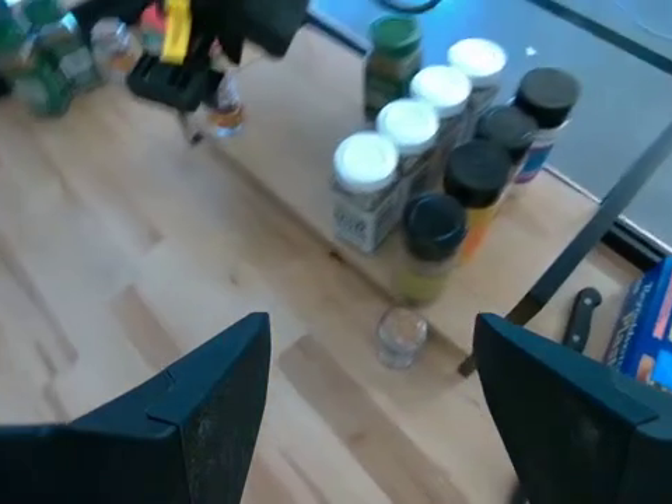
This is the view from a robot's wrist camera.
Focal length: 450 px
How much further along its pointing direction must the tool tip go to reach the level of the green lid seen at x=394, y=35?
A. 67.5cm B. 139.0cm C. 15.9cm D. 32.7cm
D.
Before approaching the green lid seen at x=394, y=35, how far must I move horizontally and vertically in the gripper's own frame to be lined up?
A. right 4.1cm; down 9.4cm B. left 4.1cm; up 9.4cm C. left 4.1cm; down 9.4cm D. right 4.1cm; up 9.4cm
D.
